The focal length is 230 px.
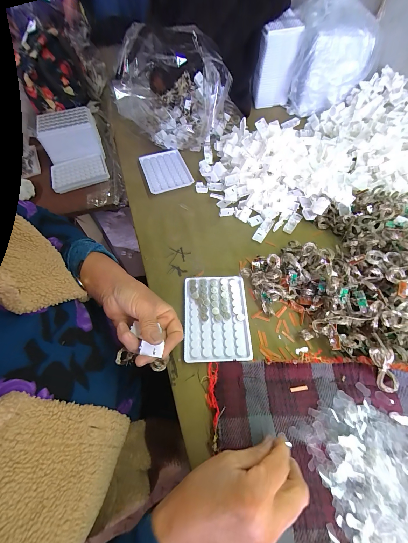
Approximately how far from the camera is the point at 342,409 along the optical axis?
277 mm

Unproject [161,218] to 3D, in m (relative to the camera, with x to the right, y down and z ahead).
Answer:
(-0.084, -0.106, 0.458)

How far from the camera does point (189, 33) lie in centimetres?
45.4

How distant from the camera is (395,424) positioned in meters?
0.267

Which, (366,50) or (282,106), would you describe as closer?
(366,50)

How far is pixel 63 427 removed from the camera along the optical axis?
0.730 feet

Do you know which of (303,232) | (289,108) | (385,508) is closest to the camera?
(385,508)

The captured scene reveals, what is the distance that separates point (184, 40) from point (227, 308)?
55.6 cm

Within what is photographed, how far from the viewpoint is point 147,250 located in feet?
1.365

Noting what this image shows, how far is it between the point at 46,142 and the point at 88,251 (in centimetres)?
41.4

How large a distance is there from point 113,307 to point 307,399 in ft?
0.894

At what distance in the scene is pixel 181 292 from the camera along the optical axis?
1.251 feet

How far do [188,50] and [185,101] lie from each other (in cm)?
8.9

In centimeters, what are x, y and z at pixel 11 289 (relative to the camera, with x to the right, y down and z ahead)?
(-17.0, 1.6, 20.4)

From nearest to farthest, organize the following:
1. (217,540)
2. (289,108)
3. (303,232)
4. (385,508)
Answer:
(217,540), (385,508), (303,232), (289,108)

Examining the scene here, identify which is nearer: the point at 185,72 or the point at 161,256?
the point at 161,256

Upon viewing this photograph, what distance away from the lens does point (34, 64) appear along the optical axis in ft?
1.837

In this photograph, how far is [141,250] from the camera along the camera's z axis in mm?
420

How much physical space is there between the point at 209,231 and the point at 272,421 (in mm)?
316

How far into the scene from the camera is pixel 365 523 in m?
0.228

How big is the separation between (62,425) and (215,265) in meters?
0.289

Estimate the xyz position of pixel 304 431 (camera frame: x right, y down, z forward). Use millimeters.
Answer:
(117, 187, 271)

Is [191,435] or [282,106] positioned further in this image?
[282,106]
